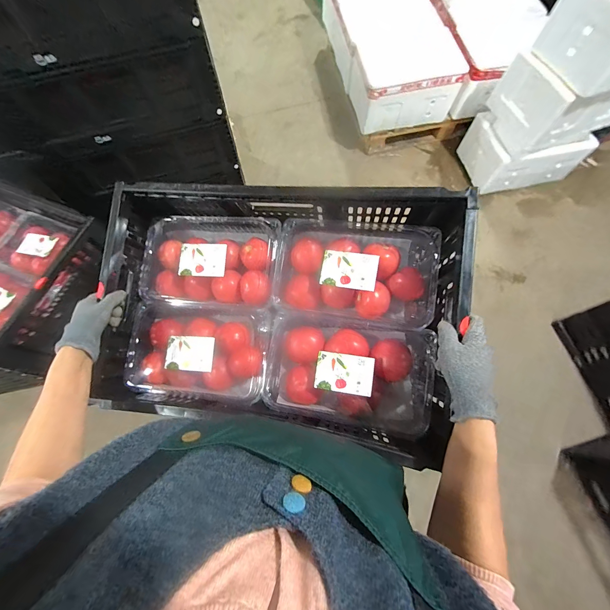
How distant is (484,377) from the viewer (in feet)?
1.135

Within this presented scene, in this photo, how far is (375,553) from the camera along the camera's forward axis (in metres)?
0.193

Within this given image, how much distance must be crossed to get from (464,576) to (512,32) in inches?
99.53

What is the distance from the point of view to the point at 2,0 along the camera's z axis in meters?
0.622

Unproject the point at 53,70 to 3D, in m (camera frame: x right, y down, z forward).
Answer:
(-0.654, -0.608, 0.738)

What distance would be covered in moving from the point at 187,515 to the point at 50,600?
2.59 inches

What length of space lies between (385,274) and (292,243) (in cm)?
18.6

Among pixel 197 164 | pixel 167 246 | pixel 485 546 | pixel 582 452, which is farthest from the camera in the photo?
pixel 582 452

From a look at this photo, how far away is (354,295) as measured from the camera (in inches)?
20.94

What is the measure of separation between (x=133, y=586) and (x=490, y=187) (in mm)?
2142

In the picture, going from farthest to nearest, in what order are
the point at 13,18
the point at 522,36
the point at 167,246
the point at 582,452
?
the point at 522,36
the point at 582,452
the point at 13,18
the point at 167,246

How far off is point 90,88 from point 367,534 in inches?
45.12

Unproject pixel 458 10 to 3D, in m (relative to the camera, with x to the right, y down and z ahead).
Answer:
(0.893, -1.730, 1.793)

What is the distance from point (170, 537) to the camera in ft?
0.519

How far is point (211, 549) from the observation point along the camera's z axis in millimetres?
158

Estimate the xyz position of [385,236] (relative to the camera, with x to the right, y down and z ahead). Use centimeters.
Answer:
(14.6, -12.5, 54.5)

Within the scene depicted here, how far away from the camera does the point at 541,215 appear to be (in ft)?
5.787

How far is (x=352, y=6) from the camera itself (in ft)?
6.104

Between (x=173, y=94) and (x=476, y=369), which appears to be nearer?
(x=476, y=369)

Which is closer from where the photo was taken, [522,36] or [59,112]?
[59,112]

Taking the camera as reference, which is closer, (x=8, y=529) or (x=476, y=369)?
(x=8, y=529)

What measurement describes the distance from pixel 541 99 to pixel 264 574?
2.010 meters

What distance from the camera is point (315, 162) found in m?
2.050
